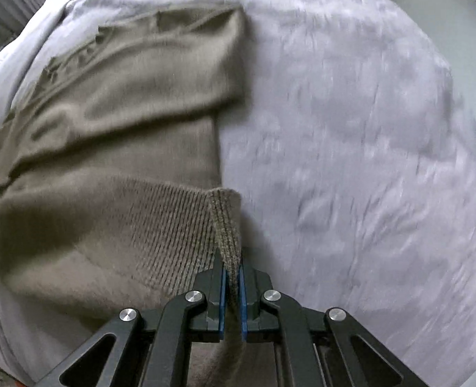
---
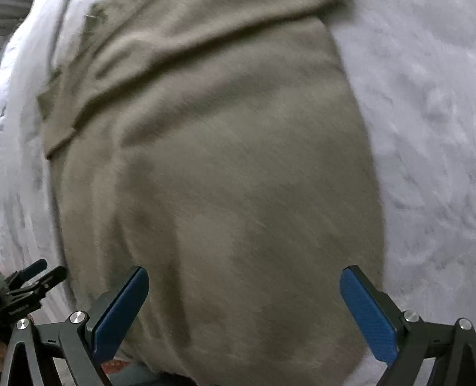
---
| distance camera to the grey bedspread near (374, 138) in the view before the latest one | 13.6cm |
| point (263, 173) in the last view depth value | 15.6cm |
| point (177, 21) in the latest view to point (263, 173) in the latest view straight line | 18.9cm |
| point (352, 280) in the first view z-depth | 11.5cm |
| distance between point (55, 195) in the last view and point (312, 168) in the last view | 39.5cm |
